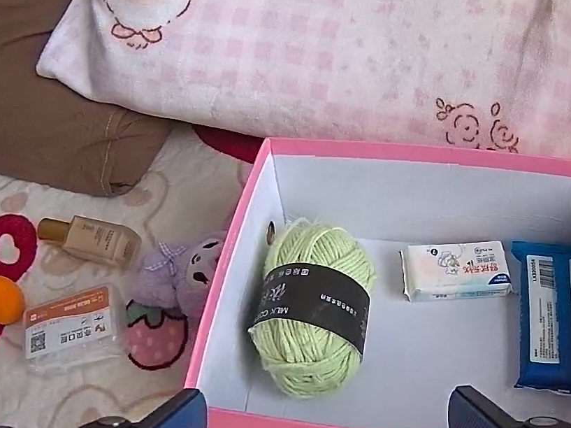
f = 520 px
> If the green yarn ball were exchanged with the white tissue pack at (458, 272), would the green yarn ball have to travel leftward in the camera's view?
no
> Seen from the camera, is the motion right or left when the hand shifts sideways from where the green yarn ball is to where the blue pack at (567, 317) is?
right
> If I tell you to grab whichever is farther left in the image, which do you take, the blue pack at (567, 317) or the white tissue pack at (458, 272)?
the white tissue pack
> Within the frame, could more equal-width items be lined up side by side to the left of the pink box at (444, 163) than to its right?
yes
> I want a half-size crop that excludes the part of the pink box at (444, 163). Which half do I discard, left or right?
right
